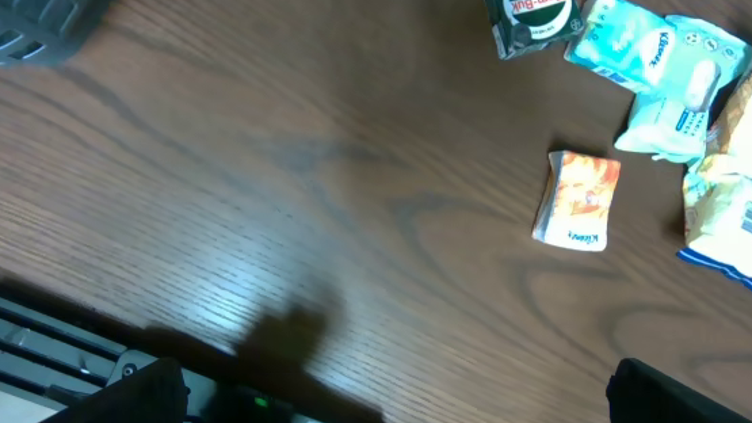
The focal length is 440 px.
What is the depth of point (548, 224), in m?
0.340
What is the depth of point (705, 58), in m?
0.344
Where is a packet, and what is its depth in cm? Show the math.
Position in the image: (584, 175)
Edge pixels: (567, 247), (585, 156)
Size in pixels = √((585 − 567)² + (247 − 156)²) = 93 px
Real size ≈ 7.0 cm
Distance = focal length × real size / size in pixels = 440 × 7.0 / 93 = 33.1 cm
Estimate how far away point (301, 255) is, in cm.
33.9
